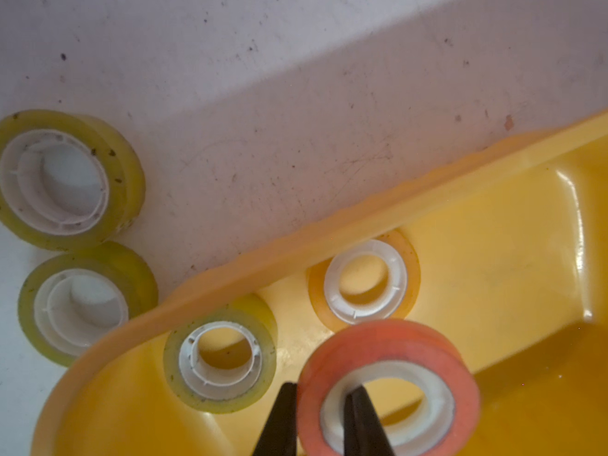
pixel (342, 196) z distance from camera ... 142 mm
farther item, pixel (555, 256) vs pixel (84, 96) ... Pixel (555, 256)
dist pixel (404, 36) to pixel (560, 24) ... 73 mm
